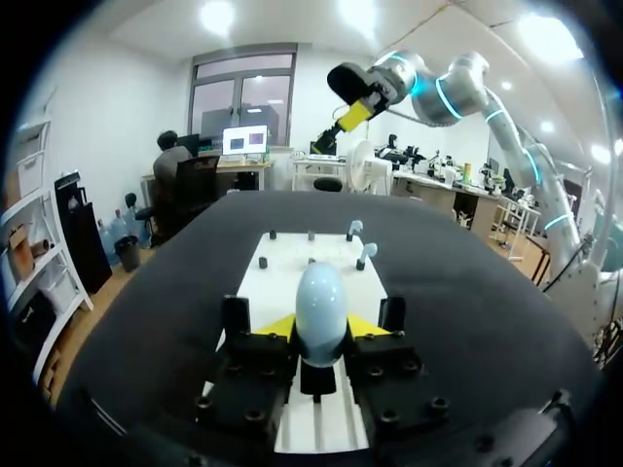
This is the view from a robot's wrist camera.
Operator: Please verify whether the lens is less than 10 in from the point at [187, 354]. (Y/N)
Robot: Y
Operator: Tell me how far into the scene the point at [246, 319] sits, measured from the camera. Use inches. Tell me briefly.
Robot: The point at [246, 319] sits about 5.3 in away.
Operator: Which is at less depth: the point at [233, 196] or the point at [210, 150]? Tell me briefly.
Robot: The point at [233, 196] is nearer.
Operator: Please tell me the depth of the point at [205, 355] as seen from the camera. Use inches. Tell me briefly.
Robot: Approximately 5.0 in.
